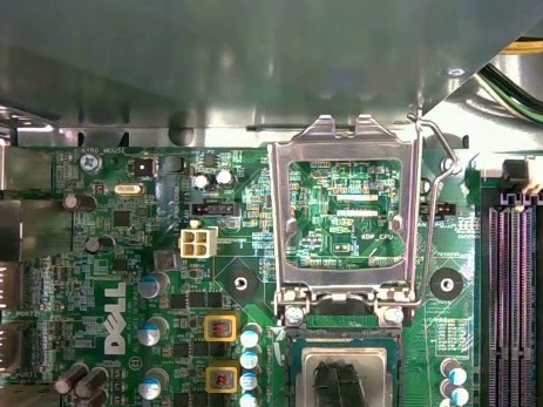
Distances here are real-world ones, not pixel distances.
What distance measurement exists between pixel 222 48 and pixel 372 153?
2.76 inches

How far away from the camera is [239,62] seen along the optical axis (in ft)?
0.329

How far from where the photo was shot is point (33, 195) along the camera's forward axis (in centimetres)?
16.7

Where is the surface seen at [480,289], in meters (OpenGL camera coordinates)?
(0.077, -0.032, -0.165)

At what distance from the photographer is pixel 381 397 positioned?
0.162 metres

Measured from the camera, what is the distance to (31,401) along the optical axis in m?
0.162

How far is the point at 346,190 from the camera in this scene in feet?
0.558

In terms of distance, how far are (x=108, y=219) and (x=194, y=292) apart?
42 millimetres

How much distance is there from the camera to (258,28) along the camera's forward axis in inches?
3.19

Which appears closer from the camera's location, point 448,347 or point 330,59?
point 330,59

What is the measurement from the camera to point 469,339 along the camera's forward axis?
0.541 ft

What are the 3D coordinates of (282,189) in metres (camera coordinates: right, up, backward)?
(0.004, 0.005, -0.153)

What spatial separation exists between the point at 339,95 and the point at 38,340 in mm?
142

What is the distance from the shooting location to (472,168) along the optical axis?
0.166m

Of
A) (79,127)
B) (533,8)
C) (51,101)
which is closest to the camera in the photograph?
(533,8)

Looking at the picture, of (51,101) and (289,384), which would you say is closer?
(51,101)

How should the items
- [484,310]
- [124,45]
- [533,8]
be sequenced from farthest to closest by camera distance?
[484,310]
[124,45]
[533,8]

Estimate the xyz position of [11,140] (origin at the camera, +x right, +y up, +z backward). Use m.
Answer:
(-0.100, 0.024, -0.186)

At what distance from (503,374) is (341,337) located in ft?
0.198

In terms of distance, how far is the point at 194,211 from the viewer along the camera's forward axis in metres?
0.168

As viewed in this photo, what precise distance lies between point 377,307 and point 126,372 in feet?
0.314

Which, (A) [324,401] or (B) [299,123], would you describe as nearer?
(A) [324,401]

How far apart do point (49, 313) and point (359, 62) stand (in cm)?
14.8
